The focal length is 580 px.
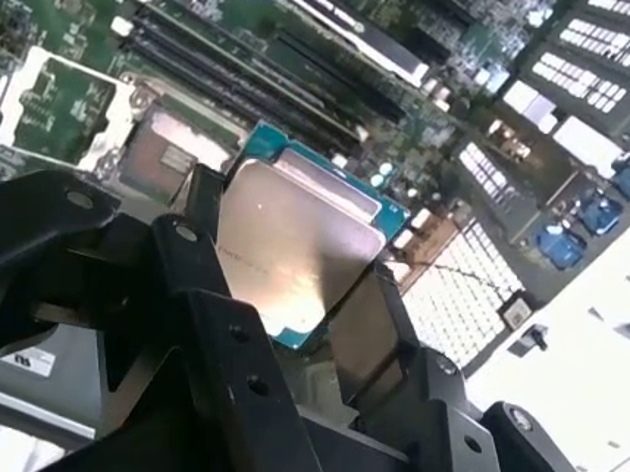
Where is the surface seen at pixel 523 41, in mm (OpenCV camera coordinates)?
(119, -111, 346)

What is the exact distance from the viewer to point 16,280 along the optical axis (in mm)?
86

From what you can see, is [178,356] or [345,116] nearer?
[178,356]

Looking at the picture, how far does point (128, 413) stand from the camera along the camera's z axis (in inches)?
3.57

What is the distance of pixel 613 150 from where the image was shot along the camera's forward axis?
0.861ft

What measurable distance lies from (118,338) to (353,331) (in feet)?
0.201

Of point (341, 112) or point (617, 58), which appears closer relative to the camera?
point (617, 58)

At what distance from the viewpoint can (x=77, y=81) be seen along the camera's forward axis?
333mm

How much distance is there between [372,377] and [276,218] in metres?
0.043

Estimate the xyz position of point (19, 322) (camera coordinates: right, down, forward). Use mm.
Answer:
(-50, 15, 93)

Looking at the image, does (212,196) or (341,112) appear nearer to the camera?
(212,196)

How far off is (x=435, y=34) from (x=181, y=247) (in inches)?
10.90

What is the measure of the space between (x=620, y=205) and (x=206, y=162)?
0.225 meters

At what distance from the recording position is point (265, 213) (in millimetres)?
139

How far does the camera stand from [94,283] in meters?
0.101

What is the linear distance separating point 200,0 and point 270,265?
225 millimetres

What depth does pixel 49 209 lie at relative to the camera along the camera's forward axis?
0.309 ft

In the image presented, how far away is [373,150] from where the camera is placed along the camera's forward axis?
0.370m

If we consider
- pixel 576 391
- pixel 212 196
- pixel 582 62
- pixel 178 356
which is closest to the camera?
pixel 178 356

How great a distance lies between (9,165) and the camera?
13.92 inches

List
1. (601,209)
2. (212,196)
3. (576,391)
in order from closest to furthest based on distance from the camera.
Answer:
1. (212,196)
2. (601,209)
3. (576,391)

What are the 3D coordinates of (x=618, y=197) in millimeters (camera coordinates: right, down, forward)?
(133, -16, 265)
